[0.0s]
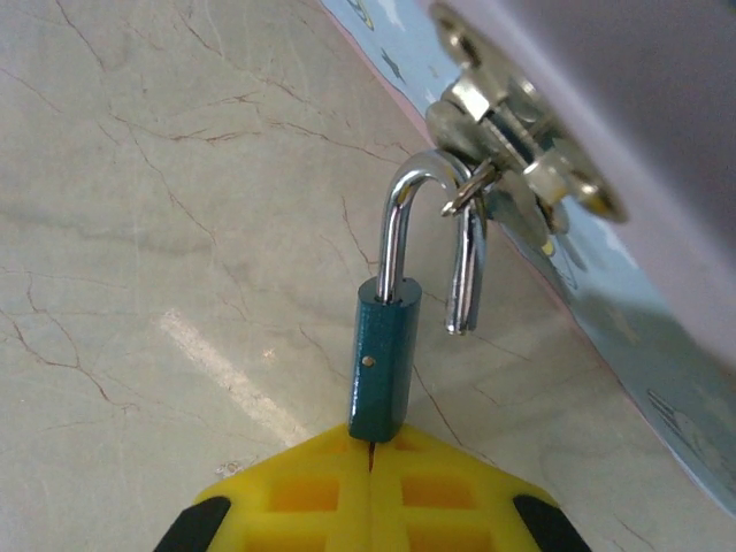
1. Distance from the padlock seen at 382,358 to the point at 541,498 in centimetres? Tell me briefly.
Somewhere around 3.1 centimeters.
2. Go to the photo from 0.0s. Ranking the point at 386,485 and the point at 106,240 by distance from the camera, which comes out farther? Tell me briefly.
The point at 106,240, by depth.
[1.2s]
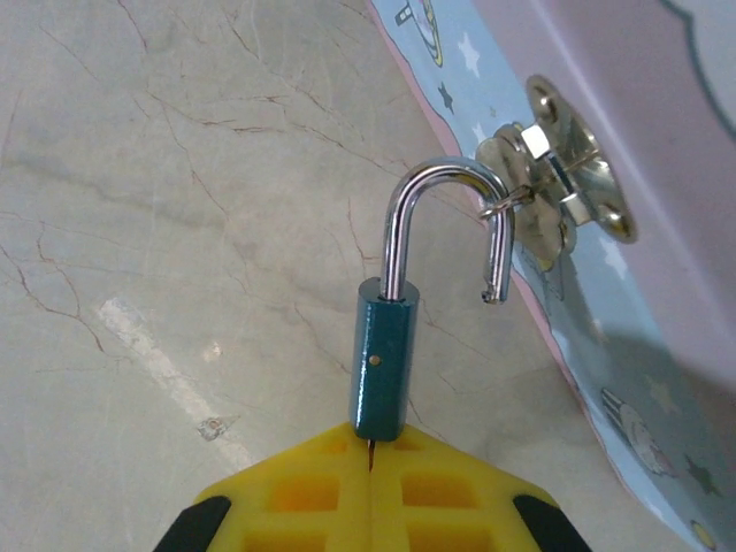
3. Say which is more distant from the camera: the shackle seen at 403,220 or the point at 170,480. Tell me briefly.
The point at 170,480 is the more distant one.
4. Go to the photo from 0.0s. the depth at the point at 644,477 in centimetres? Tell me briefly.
Estimated at 9.3 centimeters.
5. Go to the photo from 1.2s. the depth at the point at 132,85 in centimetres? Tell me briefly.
It's roughly 12.3 centimeters from the lens.
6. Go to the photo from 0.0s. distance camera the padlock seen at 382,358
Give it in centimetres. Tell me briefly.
The padlock seen at 382,358 sits about 7.5 centimeters away.
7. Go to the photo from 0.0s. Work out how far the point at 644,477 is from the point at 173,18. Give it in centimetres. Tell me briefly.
Approximately 14.9 centimeters.
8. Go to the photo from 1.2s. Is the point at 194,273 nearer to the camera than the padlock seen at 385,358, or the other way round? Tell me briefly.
Pretty sure it's the padlock seen at 385,358.
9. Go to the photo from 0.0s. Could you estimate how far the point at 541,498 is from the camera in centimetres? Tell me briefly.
It's roughly 6.3 centimeters from the lens.
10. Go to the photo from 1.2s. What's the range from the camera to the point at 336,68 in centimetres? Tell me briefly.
The camera is 12.0 centimeters from the point at 336,68.
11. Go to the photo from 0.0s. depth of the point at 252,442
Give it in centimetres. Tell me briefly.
Estimated at 10.8 centimeters.
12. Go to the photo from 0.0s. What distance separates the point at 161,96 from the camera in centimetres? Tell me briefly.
11.0 centimeters, roughly.
